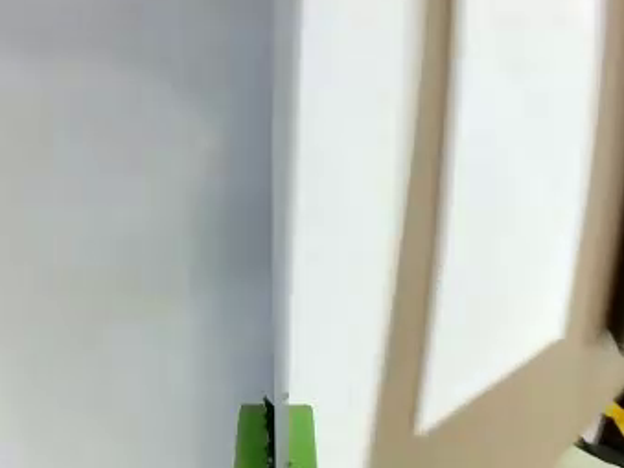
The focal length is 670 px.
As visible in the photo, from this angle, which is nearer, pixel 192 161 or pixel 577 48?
pixel 192 161

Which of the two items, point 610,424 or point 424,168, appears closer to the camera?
point 424,168

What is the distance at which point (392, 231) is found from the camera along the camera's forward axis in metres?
0.331

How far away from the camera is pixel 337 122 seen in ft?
0.884

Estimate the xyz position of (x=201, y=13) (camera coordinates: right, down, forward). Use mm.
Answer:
(-37, -75, 217)

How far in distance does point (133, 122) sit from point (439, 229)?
20.3cm

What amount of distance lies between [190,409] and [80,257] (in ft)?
0.282

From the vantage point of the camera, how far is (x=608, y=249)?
1.974ft

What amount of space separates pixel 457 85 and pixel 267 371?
178 mm

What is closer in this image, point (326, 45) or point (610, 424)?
point (326, 45)

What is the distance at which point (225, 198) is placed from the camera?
9.64 inches

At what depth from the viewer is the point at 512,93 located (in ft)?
1.275

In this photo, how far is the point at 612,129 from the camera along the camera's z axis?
0.537 meters

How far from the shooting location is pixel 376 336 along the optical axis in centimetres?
34.3

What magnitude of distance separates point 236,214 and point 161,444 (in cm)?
9.7

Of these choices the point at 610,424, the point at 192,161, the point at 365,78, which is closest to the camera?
the point at 192,161

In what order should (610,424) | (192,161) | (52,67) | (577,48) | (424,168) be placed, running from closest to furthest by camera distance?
(52,67), (192,161), (424,168), (577,48), (610,424)

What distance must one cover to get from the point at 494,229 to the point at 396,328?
102 millimetres

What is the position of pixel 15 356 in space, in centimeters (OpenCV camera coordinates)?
(-9.5, 4.0, 19.8)

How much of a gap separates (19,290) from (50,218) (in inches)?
0.98

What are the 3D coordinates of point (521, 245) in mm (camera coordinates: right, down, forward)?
(146, 8, 448)

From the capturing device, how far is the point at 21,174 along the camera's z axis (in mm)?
185

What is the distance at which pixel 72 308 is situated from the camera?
0.689ft
